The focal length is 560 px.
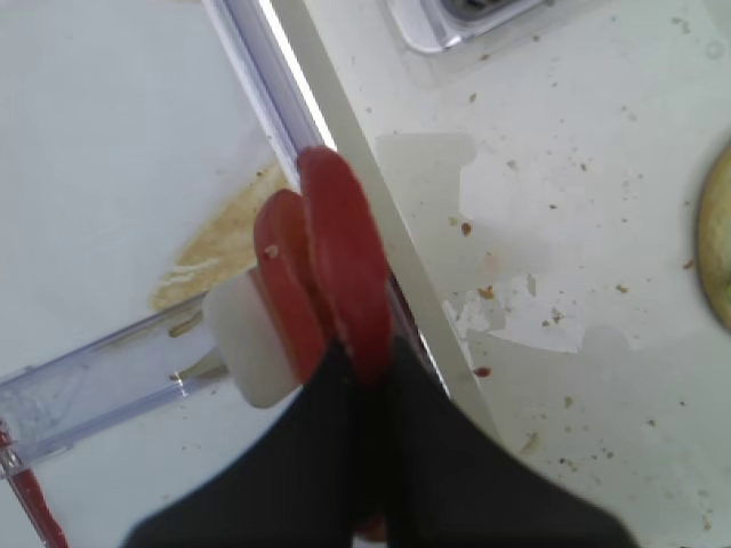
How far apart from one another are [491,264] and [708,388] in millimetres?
90

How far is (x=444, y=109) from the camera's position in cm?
19.7

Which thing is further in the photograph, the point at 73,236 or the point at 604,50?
the point at 73,236

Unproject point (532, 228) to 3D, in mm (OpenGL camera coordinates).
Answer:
(59, 7, -201)

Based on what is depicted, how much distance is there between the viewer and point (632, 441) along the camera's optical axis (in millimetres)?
210

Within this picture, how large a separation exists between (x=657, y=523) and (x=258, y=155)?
20.5 centimetres

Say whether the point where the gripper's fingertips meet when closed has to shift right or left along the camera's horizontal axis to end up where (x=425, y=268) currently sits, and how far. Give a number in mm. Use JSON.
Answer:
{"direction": "right", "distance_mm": 21}

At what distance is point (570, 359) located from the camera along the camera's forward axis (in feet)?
0.679

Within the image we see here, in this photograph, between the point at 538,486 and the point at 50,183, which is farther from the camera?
the point at 50,183

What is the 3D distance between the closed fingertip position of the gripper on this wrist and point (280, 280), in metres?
0.052

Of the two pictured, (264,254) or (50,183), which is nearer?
(264,254)

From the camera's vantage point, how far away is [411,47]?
7.68 inches

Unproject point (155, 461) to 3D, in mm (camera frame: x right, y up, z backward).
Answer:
(-87, -88, -233)

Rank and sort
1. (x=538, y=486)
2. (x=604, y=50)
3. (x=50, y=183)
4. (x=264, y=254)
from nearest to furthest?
(x=538, y=486), (x=264, y=254), (x=604, y=50), (x=50, y=183)

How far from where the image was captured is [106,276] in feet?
0.729

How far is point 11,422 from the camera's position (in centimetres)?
23.7

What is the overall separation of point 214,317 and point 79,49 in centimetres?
12.4

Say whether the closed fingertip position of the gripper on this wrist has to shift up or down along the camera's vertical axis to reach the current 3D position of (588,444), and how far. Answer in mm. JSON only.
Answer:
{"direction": "down", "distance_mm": 46}

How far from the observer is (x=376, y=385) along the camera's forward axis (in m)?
0.106

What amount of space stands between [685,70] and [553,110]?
4.4 centimetres

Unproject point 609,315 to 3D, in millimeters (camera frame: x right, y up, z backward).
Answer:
(87, -24, -203)

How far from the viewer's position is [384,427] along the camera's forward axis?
0.101 metres

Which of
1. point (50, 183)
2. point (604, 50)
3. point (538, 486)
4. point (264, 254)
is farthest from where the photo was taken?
point (50, 183)

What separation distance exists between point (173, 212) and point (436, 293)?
0.345ft

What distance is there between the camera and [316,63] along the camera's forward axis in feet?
0.653

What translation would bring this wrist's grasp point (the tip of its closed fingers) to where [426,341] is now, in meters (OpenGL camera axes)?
(0.021, -0.007, -0.089)

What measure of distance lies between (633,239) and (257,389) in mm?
137
